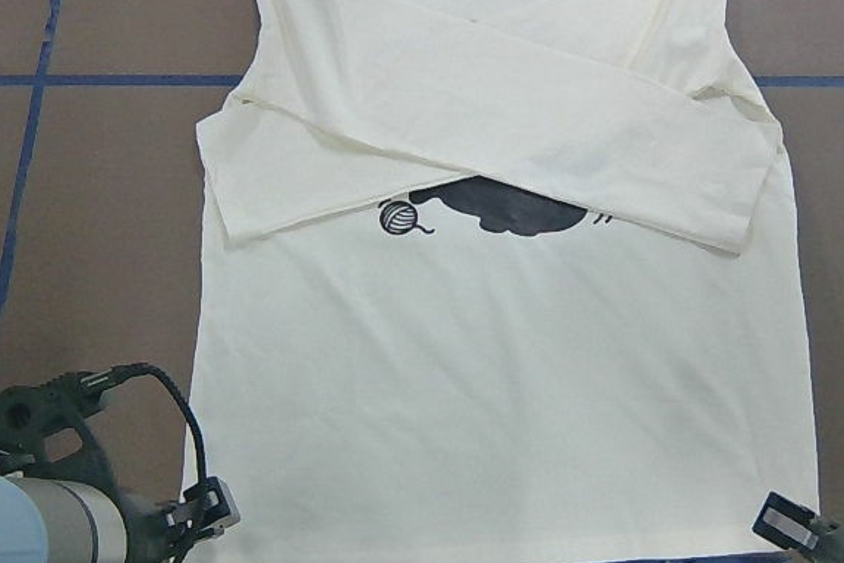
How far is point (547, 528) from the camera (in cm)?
76.3
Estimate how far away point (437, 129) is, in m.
0.877
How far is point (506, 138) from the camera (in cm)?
87.0
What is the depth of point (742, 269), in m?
0.834
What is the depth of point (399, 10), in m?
0.920
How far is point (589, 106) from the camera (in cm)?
88.3
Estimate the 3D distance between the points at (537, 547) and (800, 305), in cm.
27.2
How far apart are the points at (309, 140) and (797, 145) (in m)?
0.419
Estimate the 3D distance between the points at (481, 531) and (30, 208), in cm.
45.8
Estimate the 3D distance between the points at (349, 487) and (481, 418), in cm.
11.1
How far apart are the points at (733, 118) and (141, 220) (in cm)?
50.9
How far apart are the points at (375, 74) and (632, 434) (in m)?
0.376
